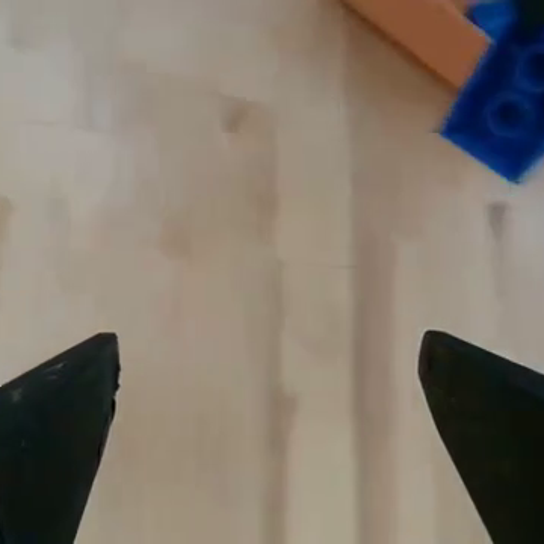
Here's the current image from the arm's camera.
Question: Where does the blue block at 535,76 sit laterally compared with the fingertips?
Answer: 0.079 m right

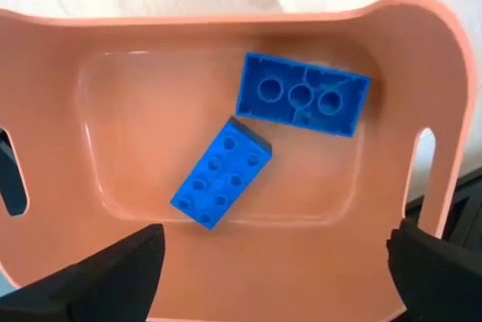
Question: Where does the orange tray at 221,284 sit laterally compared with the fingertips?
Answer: 0.022 m left

